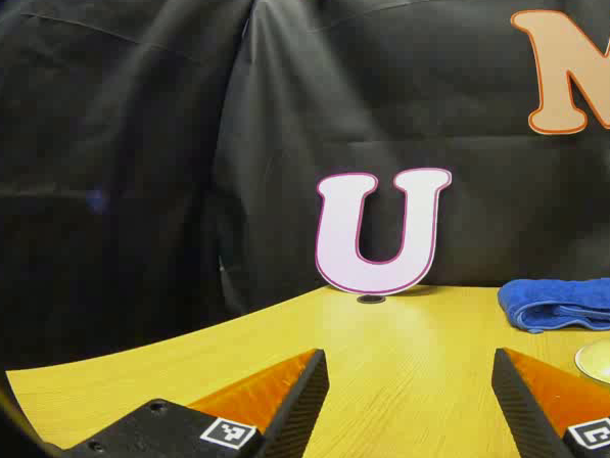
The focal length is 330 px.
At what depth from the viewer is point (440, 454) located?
0.171 m

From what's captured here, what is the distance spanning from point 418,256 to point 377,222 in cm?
14.8

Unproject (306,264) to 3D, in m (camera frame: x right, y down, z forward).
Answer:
(0.000, 0.107, 0.885)

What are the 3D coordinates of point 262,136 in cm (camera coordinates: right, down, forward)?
(-13.8, -29.6, 91.8)

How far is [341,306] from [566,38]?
83.1cm

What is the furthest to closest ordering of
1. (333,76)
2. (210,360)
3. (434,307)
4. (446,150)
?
(333,76), (446,150), (434,307), (210,360)

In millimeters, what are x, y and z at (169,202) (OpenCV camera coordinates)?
(-395, -74, 879)

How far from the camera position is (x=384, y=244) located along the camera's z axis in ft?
2.523

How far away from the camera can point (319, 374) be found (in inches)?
5.32

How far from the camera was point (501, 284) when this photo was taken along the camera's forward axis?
0.593m

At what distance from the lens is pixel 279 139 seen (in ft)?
2.986

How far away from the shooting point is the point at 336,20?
83.4cm

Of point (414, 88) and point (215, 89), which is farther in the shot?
point (215, 89)

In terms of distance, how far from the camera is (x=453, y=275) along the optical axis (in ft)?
2.156

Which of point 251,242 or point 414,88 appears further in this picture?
point 251,242

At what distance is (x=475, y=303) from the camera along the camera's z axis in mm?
525

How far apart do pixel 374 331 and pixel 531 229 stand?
406 mm

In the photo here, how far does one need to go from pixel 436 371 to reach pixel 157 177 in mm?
842

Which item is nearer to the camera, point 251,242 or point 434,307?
point 434,307

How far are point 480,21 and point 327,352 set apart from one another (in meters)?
0.849

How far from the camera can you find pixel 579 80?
433mm

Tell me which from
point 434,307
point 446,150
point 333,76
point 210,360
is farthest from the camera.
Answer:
point 333,76

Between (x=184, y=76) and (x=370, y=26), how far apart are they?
0.579 meters
